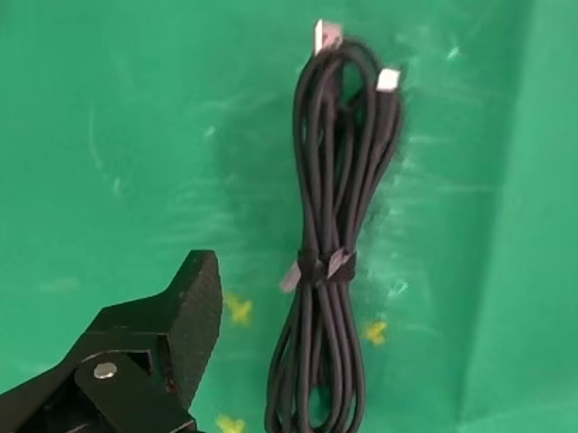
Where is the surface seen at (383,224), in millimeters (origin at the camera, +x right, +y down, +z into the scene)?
(42, 4, 269)

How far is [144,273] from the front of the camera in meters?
0.29

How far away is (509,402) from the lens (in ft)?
0.89

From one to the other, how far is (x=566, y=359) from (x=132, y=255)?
20.3 centimetres

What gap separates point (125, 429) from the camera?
3.73 inches

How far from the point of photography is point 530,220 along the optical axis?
0.843ft

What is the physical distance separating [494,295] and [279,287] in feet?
0.32

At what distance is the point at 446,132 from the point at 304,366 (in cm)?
11.8

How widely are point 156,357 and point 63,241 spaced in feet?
0.62

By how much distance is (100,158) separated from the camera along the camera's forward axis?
0.29 m

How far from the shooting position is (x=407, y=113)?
0.26 meters

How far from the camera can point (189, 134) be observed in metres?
0.28

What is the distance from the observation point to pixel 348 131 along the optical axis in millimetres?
252

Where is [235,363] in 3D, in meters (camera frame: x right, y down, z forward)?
(-0.024, 0.069, 0.290)

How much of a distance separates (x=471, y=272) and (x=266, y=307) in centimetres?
9.5

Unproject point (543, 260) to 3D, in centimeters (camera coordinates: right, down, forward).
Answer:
(11.3, 2.0, 25.8)

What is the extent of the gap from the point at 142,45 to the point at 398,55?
110mm

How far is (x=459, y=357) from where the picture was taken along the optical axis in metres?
0.27
